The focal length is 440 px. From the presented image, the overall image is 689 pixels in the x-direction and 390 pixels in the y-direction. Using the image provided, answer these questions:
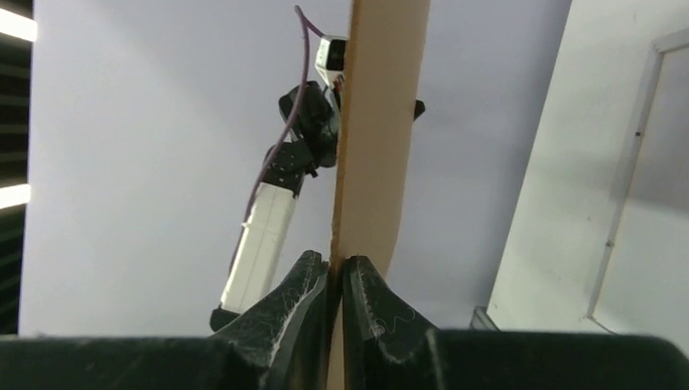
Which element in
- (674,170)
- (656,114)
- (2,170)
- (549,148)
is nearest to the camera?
(674,170)

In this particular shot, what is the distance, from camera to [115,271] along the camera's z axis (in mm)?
858

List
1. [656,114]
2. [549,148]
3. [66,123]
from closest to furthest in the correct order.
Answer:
1. [656,114]
2. [549,148]
3. [66,123]

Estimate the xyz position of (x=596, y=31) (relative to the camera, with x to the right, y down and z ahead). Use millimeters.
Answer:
(378, -244, 655)

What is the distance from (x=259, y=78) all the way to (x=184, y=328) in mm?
519

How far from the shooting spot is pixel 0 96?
2454mm

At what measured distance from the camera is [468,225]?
0.85m

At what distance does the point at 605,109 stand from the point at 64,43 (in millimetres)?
895

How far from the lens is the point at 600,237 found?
1.791 ft

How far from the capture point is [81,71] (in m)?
0.79

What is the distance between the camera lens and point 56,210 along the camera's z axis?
2.740 ft

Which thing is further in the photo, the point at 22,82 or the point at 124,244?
the point at 22,82

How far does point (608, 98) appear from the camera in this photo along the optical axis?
1.946 feet

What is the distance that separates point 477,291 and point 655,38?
20.98 inches

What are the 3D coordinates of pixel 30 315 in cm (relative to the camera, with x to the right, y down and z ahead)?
(-63.8, 24.6, 87.1)

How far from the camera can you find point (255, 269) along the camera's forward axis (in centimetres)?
59.4

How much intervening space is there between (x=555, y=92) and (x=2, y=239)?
318.5cm

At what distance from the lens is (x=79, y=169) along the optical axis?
82.3 centimetres

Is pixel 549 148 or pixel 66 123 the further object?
pixel 66 123

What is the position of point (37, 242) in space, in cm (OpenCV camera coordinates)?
(-60.2, 9.3, 84.5)

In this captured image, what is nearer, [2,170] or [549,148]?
[549,148]

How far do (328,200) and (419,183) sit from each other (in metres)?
0.18

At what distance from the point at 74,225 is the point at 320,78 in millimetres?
555
